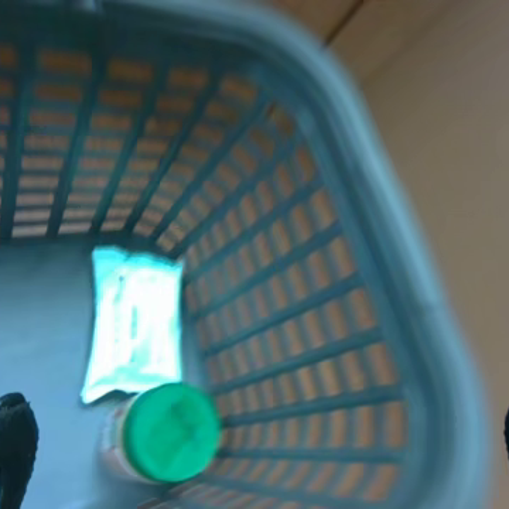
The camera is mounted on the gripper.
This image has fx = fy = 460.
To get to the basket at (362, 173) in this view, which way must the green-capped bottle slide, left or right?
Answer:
right
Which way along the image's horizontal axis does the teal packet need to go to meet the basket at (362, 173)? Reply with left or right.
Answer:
right
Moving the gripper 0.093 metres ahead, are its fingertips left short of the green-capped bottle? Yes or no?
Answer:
yes
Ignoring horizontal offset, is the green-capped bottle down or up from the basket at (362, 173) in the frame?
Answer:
down
